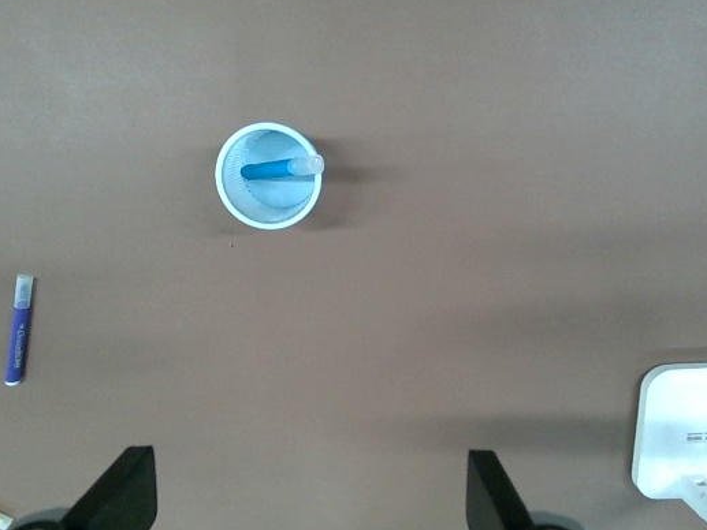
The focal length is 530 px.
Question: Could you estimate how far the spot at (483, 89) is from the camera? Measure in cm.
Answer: around 52.2 cm

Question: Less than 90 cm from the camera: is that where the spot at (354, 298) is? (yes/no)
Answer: yes

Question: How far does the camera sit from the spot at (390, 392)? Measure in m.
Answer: around 0.601 m

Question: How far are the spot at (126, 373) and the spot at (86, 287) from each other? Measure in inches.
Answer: around 4.2 in

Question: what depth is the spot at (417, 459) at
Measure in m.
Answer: around 0.622 m

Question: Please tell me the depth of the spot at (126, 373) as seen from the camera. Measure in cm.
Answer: around 59.7 cm

